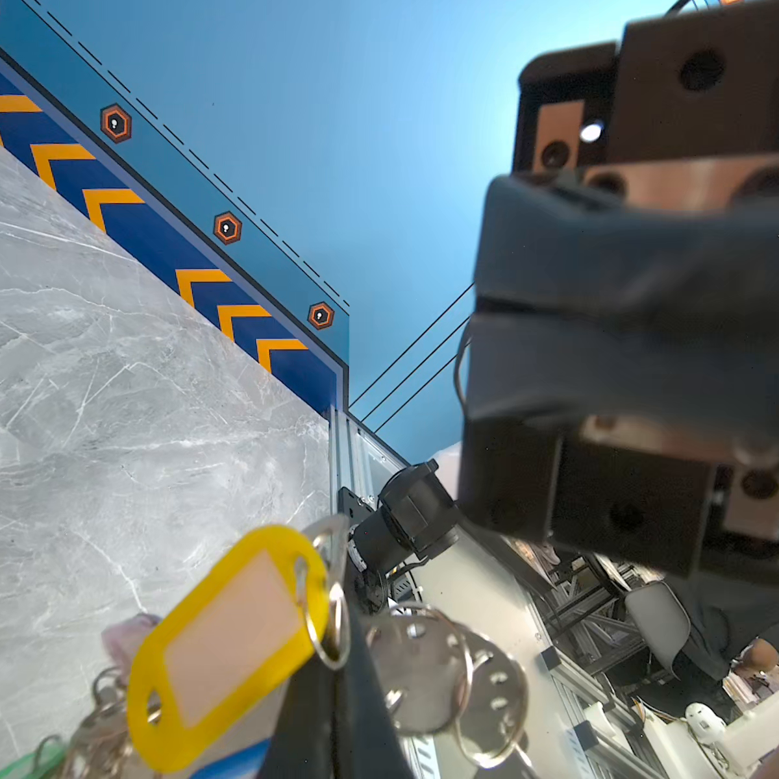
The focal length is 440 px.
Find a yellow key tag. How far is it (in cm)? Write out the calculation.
Location: (248, 639)
Opposite edges: (132, 741), (319, 554)
Apparent span = √((319 − 132)² + (741 − 554)²) = 264 px
Actual span ≈ 5.0 cm
Distance = focal length × actual span / apparent span = 440 × 5.0 / 264 = 8.3 cm
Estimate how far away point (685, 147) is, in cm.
8.4
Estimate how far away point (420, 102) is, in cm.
62.1
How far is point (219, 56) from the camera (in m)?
0.592
